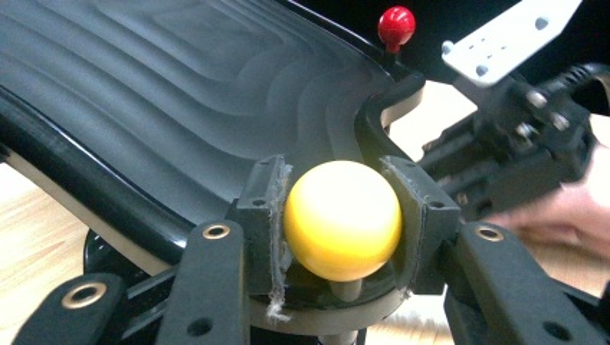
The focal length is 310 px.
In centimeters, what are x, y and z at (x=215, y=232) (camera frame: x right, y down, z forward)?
(-2.1, 1.4, 7.4)

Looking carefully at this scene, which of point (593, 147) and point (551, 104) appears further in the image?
point (593, 147)

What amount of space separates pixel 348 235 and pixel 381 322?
147 millimetres

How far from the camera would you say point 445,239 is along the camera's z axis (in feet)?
0.251

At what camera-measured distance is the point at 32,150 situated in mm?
116

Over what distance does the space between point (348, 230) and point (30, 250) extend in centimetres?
29.8

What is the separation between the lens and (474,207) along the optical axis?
18.0cm

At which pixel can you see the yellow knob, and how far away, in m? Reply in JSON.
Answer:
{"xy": [343, 219], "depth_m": 0.080}

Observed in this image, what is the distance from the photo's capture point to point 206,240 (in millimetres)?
69

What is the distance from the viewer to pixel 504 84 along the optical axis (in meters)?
0.150

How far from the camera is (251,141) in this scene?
179mm

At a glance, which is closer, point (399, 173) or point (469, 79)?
point (399, 173)

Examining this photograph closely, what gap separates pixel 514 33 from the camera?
15.2 cm

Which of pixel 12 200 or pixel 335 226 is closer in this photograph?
pixel 335 226

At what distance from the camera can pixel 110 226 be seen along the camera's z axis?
4.49 inches

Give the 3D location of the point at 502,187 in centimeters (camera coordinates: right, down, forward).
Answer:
(10.8, 0.8, 17.0)

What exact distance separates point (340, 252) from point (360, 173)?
0.026m

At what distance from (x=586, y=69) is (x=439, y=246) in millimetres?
139
